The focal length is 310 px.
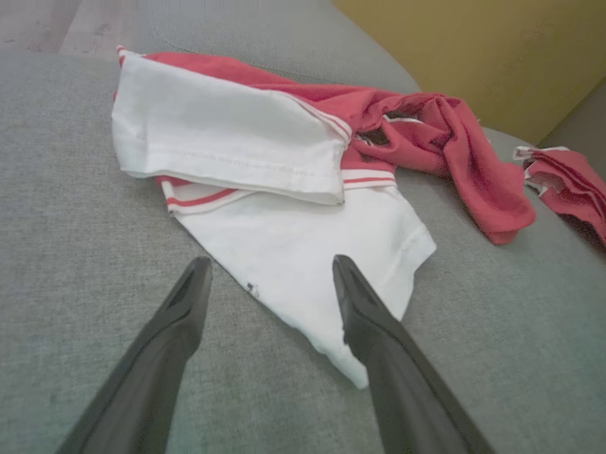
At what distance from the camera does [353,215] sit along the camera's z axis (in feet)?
0.598

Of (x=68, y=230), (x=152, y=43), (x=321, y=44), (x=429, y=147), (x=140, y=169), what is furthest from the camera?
(x=321, y=44)

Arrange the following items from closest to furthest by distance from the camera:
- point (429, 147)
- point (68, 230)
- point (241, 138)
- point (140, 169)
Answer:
point (68, 230)
point (140, 169)
point (241, 138)
point (429, 147)

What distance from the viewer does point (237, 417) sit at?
0.110 metres

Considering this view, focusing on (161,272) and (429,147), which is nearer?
(161,272)

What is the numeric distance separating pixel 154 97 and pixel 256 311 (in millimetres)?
122

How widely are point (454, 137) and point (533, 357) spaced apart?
0.530 ft

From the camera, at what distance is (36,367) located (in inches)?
3.67

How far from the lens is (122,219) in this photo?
142 millimetres

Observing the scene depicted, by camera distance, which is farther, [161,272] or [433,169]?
[433,169]

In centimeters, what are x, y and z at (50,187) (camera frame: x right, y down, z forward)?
(-12.4, -2.0, 13.9)

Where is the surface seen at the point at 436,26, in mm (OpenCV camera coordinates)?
(291, -440, 712)

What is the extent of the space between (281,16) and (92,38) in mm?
861

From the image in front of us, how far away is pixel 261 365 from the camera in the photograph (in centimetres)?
12.5

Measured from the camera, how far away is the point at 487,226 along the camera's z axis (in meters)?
0.240

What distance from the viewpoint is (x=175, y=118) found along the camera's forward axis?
164 mm

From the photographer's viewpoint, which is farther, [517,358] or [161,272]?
[517,358]

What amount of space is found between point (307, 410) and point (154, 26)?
538mm

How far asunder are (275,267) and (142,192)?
0.272 ft

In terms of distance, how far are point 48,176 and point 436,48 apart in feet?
2.601

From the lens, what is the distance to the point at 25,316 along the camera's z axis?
101 mm

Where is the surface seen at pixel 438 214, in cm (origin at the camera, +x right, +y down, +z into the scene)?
(10.4, -1.0, 25.1)

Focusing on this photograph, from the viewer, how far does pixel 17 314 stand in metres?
0.100
